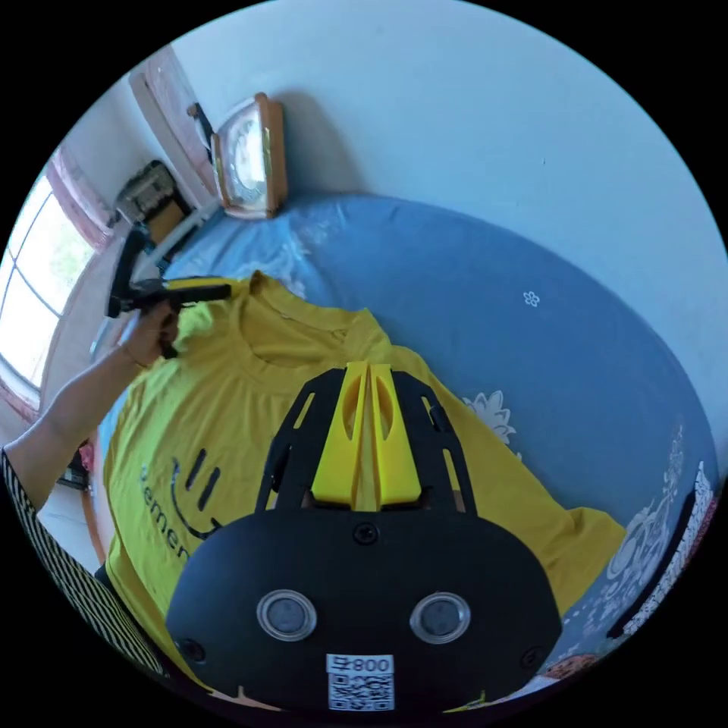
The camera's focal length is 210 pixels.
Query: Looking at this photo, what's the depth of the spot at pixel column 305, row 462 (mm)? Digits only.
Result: 66
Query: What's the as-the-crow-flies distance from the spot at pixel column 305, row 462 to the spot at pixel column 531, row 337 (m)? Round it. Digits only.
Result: 0.28
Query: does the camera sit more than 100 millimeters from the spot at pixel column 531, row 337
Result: Yes
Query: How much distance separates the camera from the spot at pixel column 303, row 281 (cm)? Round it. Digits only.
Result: 33
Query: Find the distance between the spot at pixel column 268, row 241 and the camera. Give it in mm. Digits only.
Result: 437
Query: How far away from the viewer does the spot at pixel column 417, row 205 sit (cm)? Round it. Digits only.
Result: 37
